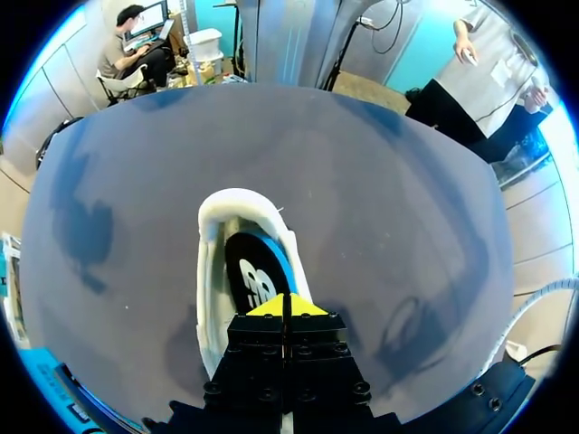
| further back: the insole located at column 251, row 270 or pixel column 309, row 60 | pixel column 309, row 60 |
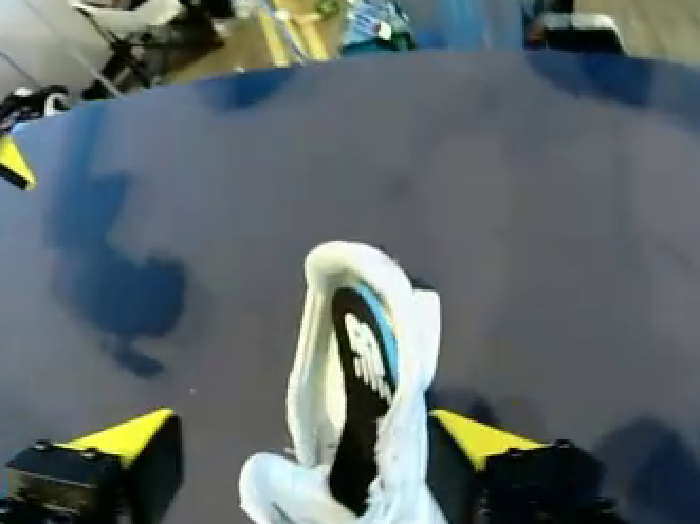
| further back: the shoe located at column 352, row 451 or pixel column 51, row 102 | pixel column 51, row 102 |
